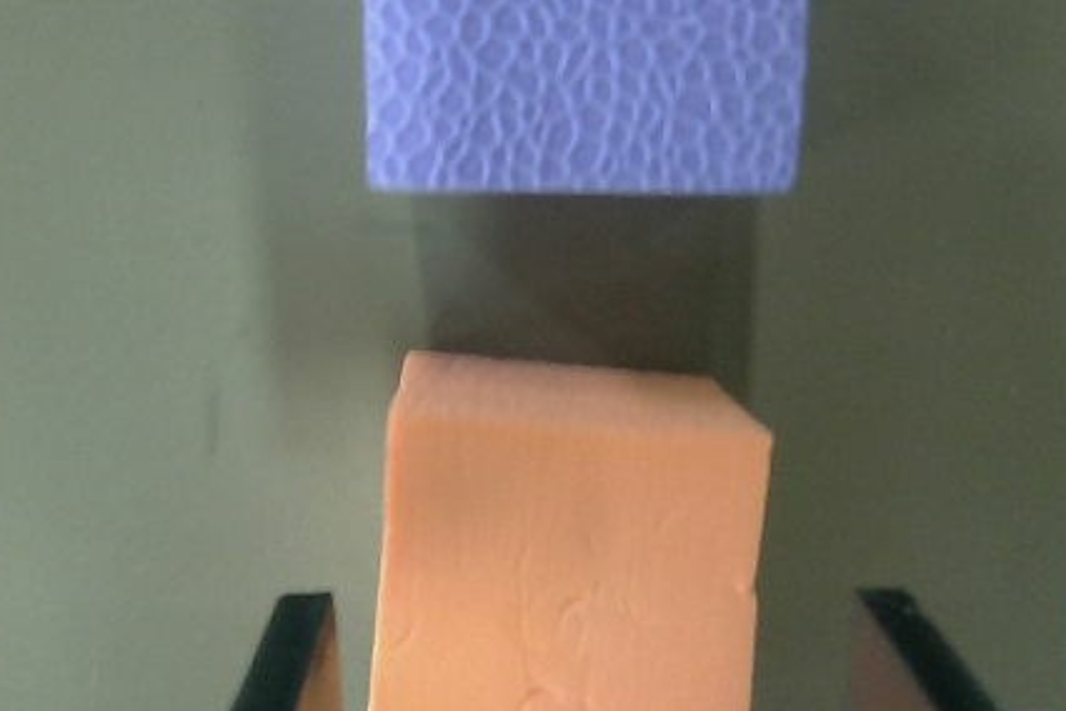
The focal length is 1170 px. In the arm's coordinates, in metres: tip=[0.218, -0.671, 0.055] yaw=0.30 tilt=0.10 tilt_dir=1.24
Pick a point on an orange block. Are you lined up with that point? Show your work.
Orange block: at (564, 589)
Going straight down, the gripper lands at: (578, 583)
Gap right in the image ≈ -0.003 m
Gap up in the image ≈ -0.001 m
Image right, in the arm's axes = (cos(yaw), sin(yaw)) = (cos(0.30), sin(0.30)) = (0.955, 0.296)
Image up, in the arm's axes = (-sin(yaw), cos(yaw)) = (-0.296, 0.955)
Move = gap right × image right + gap up × image up = -0.003 × (0.955, 0.296) + (-0.001) × (-0.296, 0.955) = (-0.003, -0.002) m
New position = tip + move = (0.218, -0.671) + (-0.003, -0.002) = (0.215, -0.673) m
Length of the move = √((-0.003)² + (-0.002)²) = 0.004 m
Lined up (within 0.02 m)? 0.004 < 0.02, so yes
